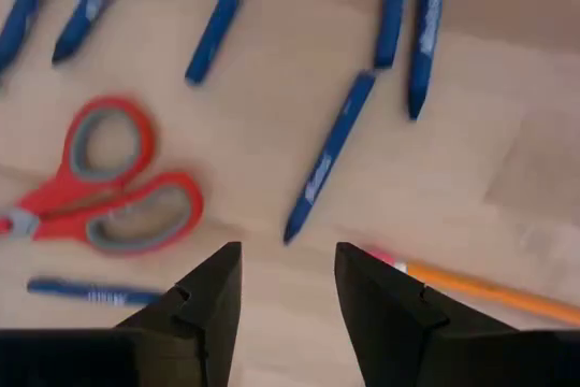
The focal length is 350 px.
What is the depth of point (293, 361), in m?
0.204
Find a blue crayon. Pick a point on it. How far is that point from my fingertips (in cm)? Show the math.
Where the fingertips would meet: pixel (292, 255), depth ≈ 10.9 cm
Blue crayon: pixel (363, 84), depth ≈ 14.5 cm
Ahead = object depth − fingertip depth = 14.5 − 10.9 = 3.6 cm
Right of the fingertips ≈ 3.4 cm
Down from the fingertips ≈ -6.5 cm
Straight-line distance = √(ahead² + right² + down²) = √(3.6² + 3.4² + (-6.5)²) = 8.2 cm
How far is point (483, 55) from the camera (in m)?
0.139
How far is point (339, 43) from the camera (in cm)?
14.4
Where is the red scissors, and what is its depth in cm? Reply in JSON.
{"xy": [37, 219], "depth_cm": 18.5}
